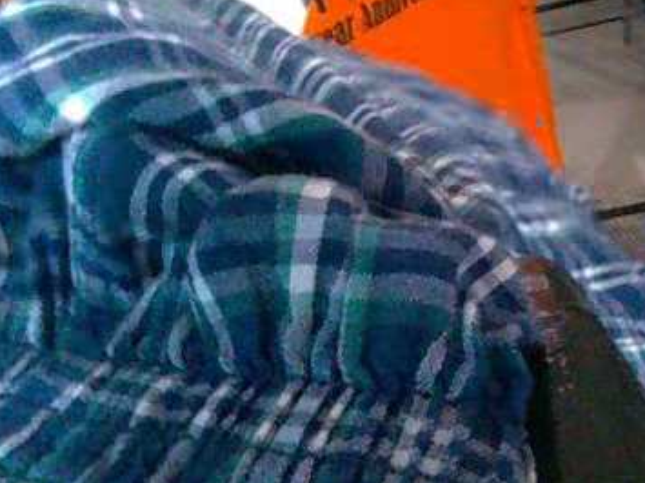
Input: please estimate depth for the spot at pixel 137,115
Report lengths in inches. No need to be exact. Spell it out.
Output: three inches
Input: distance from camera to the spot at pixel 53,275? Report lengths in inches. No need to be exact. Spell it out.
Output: four inches
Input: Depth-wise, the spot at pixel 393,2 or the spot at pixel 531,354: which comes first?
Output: the spot at pixel 531,354
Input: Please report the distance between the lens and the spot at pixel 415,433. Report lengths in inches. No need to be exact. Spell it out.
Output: three inches
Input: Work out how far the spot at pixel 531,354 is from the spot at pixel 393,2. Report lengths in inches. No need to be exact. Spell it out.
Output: twenty-two inches
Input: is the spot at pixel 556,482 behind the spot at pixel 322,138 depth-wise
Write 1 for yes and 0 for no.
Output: 0
